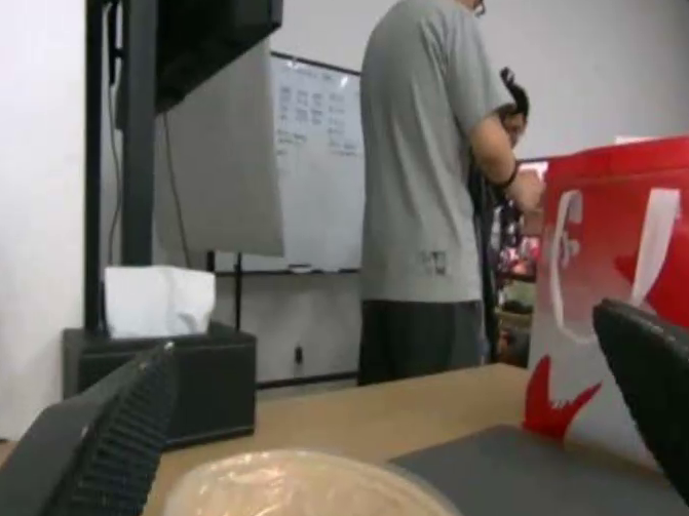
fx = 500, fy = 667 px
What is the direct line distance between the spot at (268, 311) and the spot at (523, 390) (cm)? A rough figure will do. 217 cm.
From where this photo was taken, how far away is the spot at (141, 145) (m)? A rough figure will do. 0.73 m.
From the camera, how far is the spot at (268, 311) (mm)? 2893 mm.
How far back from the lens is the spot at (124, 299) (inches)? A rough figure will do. 22 in.
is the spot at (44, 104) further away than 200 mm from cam Yes.
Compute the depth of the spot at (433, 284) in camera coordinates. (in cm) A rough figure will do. 127 cm.
